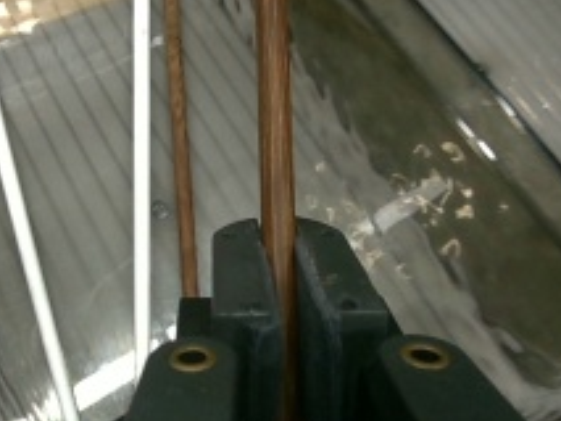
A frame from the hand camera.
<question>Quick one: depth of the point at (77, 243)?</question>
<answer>21.0 centimetres from the camera.</answer>
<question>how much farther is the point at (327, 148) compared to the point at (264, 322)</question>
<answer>Something like 16.5 centimetres.</answer>
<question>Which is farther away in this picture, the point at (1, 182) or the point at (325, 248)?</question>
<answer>That would be the point at (1, 182).</answer>
